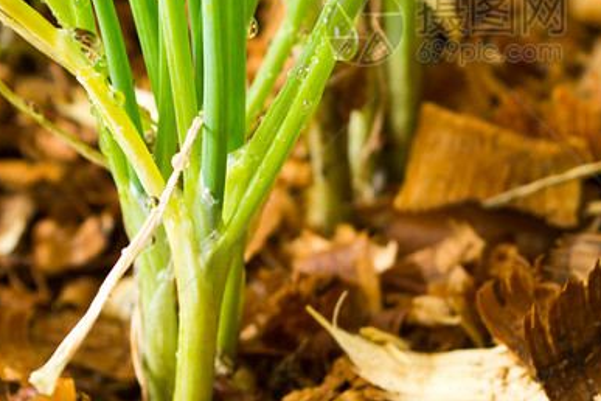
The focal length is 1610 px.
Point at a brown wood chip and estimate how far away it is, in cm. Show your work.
Location: (485, 167)
Opposite edges: (409, 154), (578, 182)
Span in pixels = sqrt((578 - 409)**2 + (182 - 154)**2) = 171 px
Physical span ~ 3.0 cm
Depth = focal length * physical span / span in pixels = 1610 * 3.0 / 171 = 28.2 cm
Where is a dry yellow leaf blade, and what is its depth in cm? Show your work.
Location: (438, 373)
Opposite edges: (311, 314), (547, 398)
Span in pixels = sqrt((547 - 311)**2 + (398 - 314)**2) = 251 px
Physical span ~ 3.8 cm
Depth = focal length * physical span / span in pixels = 1610 * 3.8 / 251 = 24.4 cm
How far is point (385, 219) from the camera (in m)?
0.28
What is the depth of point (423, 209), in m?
0.28
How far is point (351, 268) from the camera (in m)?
0.27
